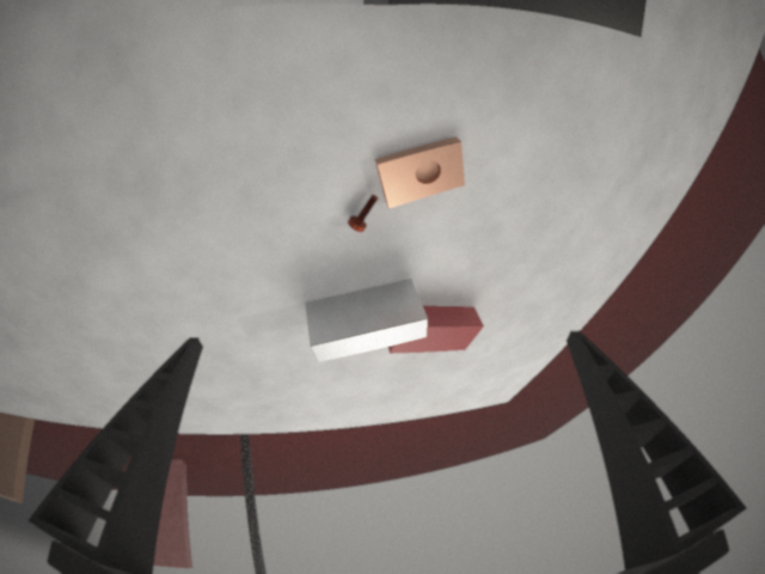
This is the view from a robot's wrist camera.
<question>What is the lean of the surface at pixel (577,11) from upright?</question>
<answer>89 degrees</answer>
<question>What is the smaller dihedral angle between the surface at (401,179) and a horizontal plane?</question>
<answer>0 degrees</answer>
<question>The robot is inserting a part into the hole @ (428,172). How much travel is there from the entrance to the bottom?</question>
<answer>0.006m</answer>
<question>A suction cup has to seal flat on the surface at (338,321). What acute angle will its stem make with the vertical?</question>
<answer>90 degrees</answer>
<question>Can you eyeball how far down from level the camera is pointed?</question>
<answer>41 degrees</answer>
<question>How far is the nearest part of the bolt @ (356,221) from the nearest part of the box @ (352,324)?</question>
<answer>0.074m</answer>
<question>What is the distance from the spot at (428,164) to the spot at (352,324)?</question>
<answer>0.144m</answer>
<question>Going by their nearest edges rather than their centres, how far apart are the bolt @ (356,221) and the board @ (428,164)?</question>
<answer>0.005m</answer>
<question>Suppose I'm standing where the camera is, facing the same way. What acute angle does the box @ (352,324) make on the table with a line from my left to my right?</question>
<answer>4 degrees</answer>
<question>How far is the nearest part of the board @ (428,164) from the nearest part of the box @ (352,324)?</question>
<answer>0.088m</answer>
